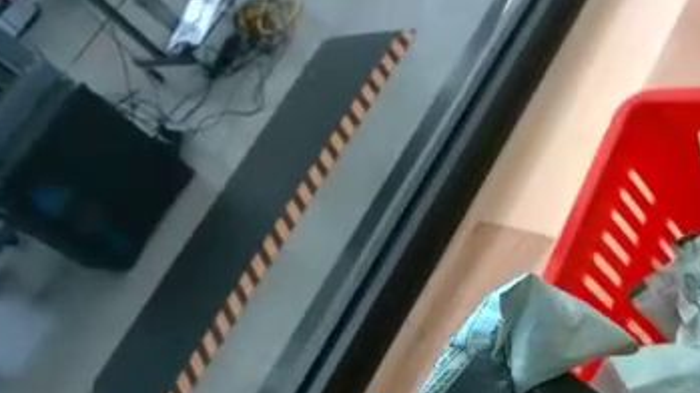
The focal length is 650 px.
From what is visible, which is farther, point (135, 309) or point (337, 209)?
point (135, 309)

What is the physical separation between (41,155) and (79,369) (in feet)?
2.291

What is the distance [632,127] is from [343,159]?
184.8cm

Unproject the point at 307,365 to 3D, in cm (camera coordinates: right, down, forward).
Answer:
(-1.6, 6.7, 25.7)

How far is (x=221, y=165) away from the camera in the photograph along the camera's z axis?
7.990ft

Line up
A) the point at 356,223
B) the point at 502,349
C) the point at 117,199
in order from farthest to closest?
the point at 117,199 → the point at 356,223 → the point at 502,349

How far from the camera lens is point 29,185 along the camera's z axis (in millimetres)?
2237

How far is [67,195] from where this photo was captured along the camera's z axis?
229.7cm

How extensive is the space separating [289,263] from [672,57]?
166.5cm

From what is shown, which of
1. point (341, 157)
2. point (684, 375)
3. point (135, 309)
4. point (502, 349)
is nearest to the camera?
point (502, 349)

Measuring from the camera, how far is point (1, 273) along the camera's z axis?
319.2cm

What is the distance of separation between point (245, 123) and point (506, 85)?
89.62 inches

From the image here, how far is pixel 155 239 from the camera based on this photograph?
2.409 m

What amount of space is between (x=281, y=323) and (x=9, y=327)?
5.194ft

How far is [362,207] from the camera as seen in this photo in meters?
1.810

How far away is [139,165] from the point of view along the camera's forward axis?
2.425 meters

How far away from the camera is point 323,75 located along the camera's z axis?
2.330 meters

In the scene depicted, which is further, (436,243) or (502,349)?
(436,243)

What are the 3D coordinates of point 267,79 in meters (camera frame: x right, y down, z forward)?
(-0.299, -0.440, 2.620)

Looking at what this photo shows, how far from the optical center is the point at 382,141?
1936 millimetres

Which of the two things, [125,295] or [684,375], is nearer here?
[684,375]

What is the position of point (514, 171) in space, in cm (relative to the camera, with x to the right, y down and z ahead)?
(7.0, -1.1, 27.0)

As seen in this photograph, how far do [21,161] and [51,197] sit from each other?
0.136 m
